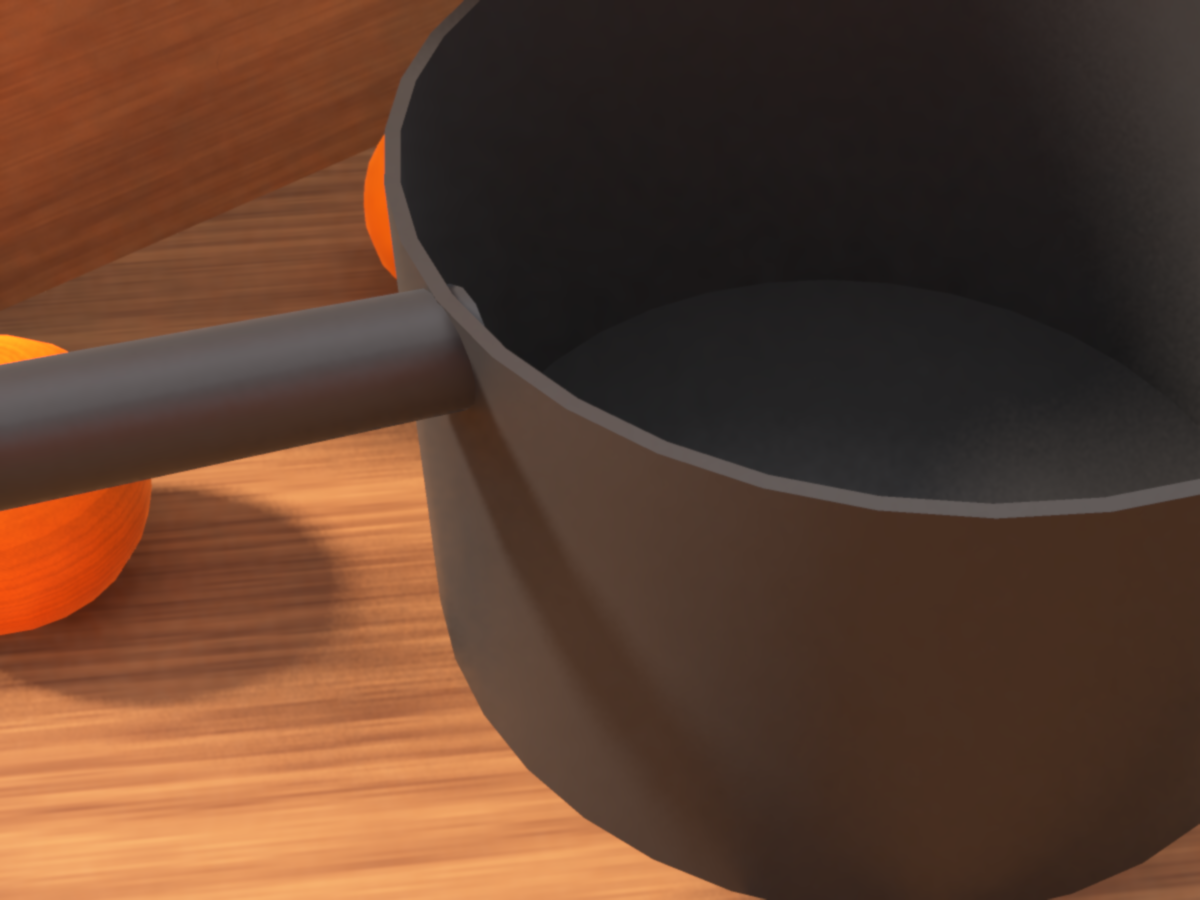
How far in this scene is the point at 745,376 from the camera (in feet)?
1.506

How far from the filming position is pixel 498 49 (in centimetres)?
38.9

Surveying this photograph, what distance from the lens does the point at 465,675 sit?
0.393m

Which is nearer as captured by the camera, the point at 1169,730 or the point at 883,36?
the point at 1169,730

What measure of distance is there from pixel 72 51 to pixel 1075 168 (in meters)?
0.249

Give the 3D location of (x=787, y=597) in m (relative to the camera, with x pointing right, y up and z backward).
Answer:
(0.030, -0.023, -0.291)

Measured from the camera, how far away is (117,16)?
45.8cm

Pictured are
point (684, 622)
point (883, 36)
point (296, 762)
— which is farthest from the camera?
point (883, 36)

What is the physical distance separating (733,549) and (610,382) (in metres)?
0.174

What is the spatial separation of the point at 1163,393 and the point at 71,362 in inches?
11.09

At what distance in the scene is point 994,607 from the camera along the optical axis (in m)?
0.285

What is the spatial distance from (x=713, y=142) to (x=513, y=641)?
15.8 centimetres

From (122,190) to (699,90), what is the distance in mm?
160

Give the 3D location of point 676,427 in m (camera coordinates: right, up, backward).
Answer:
(0.019, 0.005, -0.446)

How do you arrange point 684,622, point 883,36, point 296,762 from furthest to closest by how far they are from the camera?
point 883,36 → point 296,762 → point 684,622

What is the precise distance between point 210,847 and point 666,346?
175 millimetres

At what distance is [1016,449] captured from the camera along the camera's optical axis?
0.440 m

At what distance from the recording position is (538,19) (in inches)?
15.63

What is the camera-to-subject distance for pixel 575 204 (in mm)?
438

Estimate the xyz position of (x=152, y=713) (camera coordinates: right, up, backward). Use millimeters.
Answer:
(-95, -56, -388)

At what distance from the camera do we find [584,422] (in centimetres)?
28.7

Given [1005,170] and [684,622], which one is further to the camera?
[1005,170]
